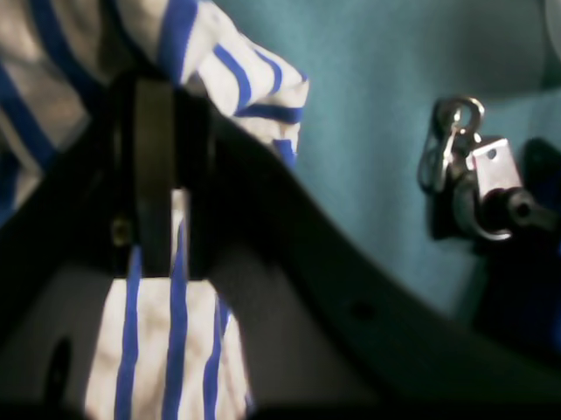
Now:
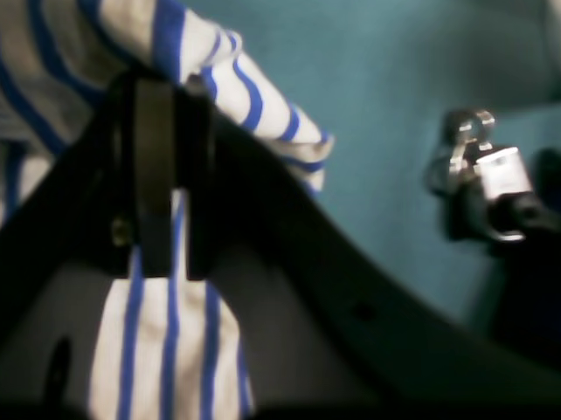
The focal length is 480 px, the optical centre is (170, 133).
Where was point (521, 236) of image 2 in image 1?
[509, 234]
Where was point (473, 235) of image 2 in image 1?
[458, 233]
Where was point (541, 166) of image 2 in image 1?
[527, 158]
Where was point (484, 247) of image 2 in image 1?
[469, 245]
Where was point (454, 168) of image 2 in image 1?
[444, 161]
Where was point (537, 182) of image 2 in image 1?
[525, 176]
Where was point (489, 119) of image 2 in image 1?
[479, 108]
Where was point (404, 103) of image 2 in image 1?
[394, 89]
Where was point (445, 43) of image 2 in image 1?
[439, 22]
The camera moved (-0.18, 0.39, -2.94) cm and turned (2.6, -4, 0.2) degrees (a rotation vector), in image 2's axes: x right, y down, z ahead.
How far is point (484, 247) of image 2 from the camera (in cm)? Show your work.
In image 1: (469, 245)
Lens distortion: small
Without the rotation = (469, 245) rotated by (-2.6, 4, -0.2) degrees = (522, 273)
Disparity in x = 522 - 484 = 38 px
Pixels from centre = 522 - 170 = 352 px
Depth = (focal length * move right - pixels from centre * move ahead) / disparity = (480 * (-0.18) - 352 * (-2.94)) / 38 = (-86.4 - (-1034.88)) / 38 = 948.48 / 38 = 25.0 cm
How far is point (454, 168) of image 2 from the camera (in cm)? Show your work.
In image 1: (444, 161)
Lens distortion: small
Without the rotation = (444, 161) rotated by (-2.6, 4, -0.2) degrees = (492, 184)
Disparity in x = 492 - 454 = 38 px
Pixels from centre = 492 - 170 = 322 px
Depth = (focal length * move right - pixels from centre * move ahead) / disparity = (480 * (-0.18) - 322 * (-2.94)) / 38 = (-86.4 - (-946.68)) / 38 = 860.28 / 38 = 22.6 cm
